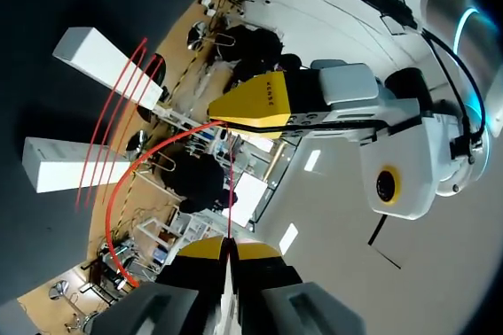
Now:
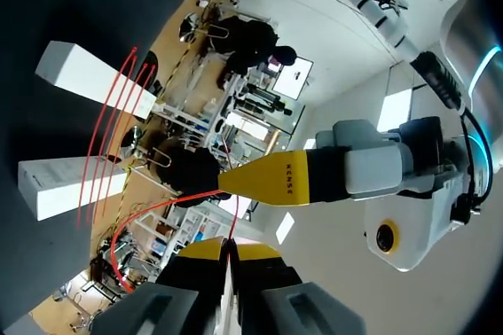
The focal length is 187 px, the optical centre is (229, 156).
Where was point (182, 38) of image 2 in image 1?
[190, 46]
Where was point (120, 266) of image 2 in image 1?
[120, 269]
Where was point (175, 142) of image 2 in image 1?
[180, 148]
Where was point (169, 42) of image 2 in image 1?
[177, 49]
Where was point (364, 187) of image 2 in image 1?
[341, 96]
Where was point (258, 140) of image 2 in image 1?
[264, 152]
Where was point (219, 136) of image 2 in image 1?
[224, 144]
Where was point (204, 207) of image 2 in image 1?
[207, 217]
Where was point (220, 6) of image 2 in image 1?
[227, 16]
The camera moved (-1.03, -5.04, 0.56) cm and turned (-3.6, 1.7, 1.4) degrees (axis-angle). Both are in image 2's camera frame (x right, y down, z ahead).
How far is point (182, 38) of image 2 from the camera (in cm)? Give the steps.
In image 1: (190, 46)
Lens distortion: too large to triangulate
Depth by eye: about 169.4 cm
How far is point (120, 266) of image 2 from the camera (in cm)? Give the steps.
In image 1: (120, 269)
Lens distortion: too large to triangulate
Depth by eye: about 191.6 cm
